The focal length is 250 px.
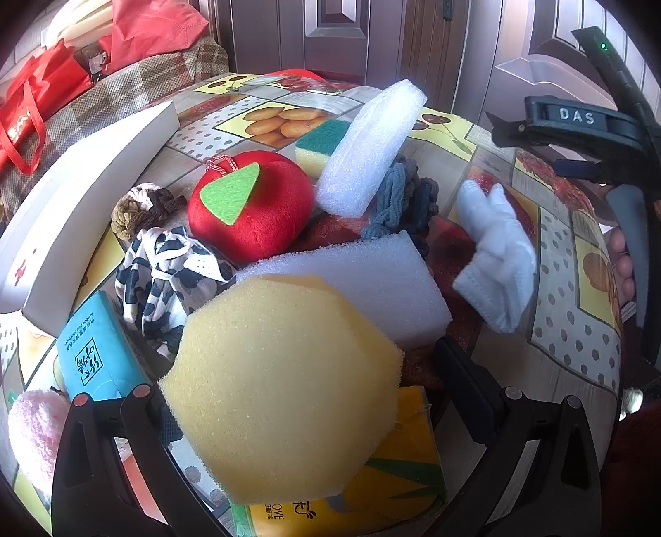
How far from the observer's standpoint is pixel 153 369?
96 millimetres

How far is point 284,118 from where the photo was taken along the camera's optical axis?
0.26 m

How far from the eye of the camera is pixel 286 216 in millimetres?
115

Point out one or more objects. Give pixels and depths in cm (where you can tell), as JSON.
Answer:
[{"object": "teal tissue pack", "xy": [95, 355]}, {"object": "yellow tissue pack", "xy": [396, 483], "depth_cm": 5.5}, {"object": "yellow hexagonal sponge", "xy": [285, 388], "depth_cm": 5.2}, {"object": "white face mask", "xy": [496, 255], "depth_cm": 10.3}, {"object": "table", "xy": [574, 343]}, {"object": "white box", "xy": [79, 210]}]

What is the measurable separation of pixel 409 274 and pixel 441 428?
0.07 meters

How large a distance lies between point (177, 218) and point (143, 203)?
31 millimetres

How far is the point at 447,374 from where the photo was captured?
0.09 m

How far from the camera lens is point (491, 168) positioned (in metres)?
0.21

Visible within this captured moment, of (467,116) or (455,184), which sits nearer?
(455,184)

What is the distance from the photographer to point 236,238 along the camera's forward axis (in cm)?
10.8

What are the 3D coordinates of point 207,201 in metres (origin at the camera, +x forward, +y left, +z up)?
(0.086, 0.045, 0.026)

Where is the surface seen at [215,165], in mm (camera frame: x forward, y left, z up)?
(116, 58, 55)

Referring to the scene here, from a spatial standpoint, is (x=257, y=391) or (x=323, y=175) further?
(x=323, y=175)

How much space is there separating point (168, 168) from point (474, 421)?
0.29 meters

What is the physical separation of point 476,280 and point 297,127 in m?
0.23

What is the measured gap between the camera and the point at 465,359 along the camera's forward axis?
0.276 ft

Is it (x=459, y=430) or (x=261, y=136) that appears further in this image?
(x=261, y=136)

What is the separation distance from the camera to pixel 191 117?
276 mm
